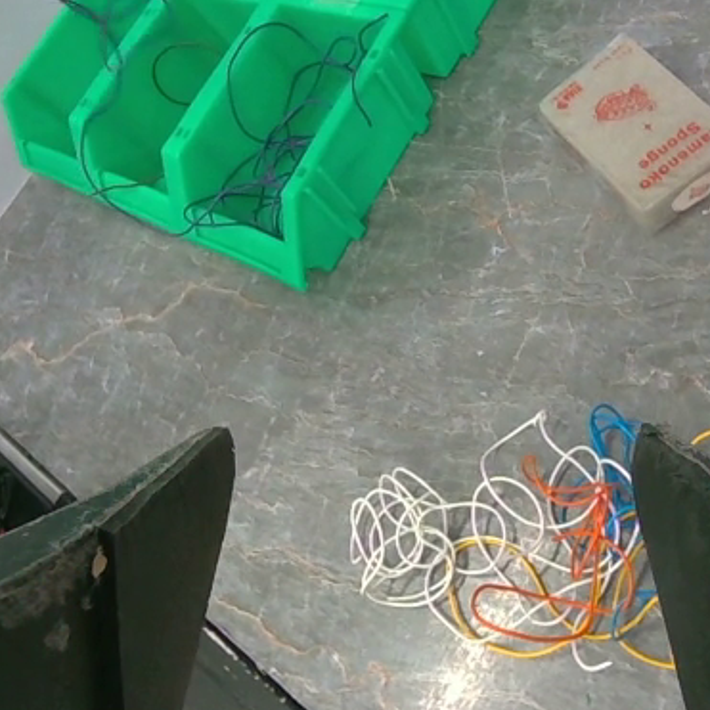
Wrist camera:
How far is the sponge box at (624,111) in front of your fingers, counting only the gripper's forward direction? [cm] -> 30.2 cm.
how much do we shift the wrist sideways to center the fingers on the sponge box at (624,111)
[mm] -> It comes to 113 mm to the right.
